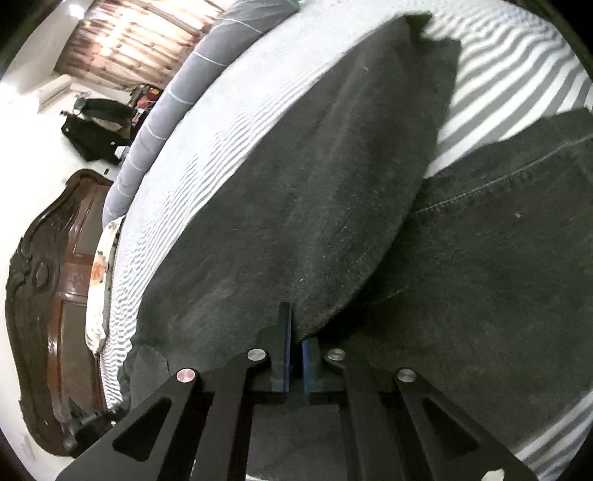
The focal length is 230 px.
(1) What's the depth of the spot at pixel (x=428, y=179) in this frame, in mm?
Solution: 110mm
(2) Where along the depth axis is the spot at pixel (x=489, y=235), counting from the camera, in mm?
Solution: 83mm
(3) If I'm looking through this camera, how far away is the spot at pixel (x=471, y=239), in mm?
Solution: 89mm
